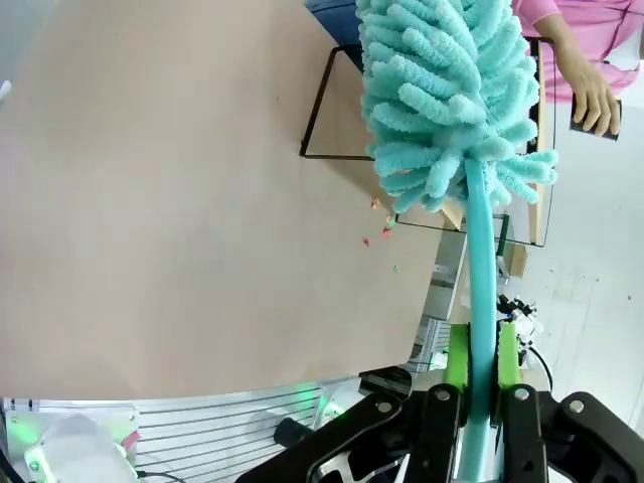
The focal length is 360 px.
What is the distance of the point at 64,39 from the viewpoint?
0.234 meters

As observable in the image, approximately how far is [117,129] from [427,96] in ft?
1.153

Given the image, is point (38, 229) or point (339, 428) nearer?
point (339, 428)

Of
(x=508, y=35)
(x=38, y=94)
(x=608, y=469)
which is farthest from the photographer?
(x=38, y=94)

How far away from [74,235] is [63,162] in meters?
0.077

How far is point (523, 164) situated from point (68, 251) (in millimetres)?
392

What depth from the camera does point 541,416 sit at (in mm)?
88

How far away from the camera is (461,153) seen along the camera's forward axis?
13.6 cm

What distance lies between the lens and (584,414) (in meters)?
0.080

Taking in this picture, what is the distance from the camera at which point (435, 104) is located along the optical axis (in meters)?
0.127

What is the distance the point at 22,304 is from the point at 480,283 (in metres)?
0.374

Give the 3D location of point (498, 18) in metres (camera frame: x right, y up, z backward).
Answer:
(0.077, 0.110, -0.127)

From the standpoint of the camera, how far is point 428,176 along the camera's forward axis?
13.7 cm

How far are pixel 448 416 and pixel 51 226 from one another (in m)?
0.367

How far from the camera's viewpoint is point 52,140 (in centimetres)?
26.1

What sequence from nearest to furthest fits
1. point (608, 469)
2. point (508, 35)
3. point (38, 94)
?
point (608, 469) → point (508, 35) → point (38, 94)

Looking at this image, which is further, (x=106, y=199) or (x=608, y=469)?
(x=106, y=199)

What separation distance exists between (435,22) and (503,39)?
0.033 m

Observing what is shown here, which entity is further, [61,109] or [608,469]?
[61,109]

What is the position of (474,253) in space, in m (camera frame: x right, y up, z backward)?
(0.054, 0.003, -0.128)

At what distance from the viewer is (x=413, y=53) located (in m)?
0.139

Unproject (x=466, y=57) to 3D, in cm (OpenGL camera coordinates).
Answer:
(5.7, 8.4, -12.7)

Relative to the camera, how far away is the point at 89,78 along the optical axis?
27.9 cm
